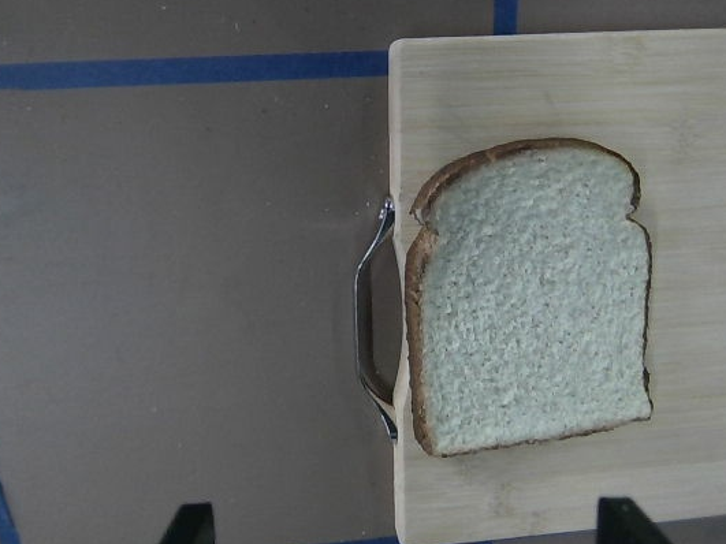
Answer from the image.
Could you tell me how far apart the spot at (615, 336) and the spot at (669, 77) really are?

11.0cm

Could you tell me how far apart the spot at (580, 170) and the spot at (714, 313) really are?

10.4cm

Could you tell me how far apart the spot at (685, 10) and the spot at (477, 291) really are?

14.6cm

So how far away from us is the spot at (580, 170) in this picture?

25.7cm

